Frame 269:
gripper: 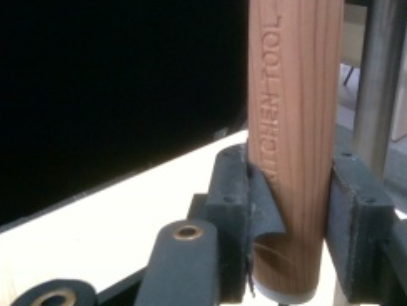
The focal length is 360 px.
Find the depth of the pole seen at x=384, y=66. Depth: 156 mm.
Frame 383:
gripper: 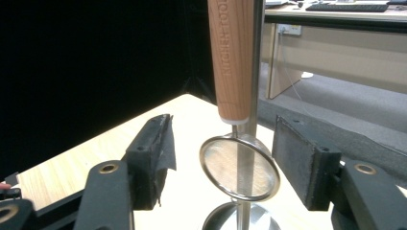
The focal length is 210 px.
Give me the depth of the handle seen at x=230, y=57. About 113 mm.
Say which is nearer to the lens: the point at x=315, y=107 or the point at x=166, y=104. The point at x=166, y=104, by the look of it.
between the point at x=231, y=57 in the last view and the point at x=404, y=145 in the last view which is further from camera That would be the point at x=404, y=145 in the last view.
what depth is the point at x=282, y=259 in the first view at The camera is 94 mm from the point at x=282, y=259 in the first view.
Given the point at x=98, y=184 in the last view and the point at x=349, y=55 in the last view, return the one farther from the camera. The point at x=349, y=55 in the last view.
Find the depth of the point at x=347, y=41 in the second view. It's 1387 mm away.
